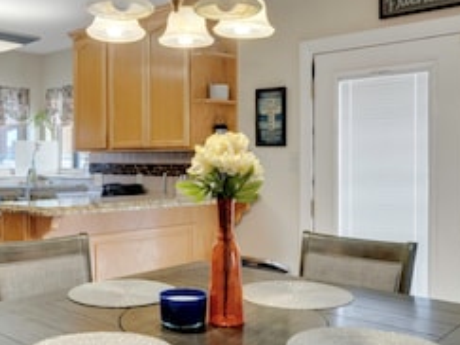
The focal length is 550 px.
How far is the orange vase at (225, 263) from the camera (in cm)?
159.2
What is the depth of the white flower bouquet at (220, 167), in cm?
159.2
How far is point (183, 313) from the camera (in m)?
1.54
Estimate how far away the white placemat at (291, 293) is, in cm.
189.6
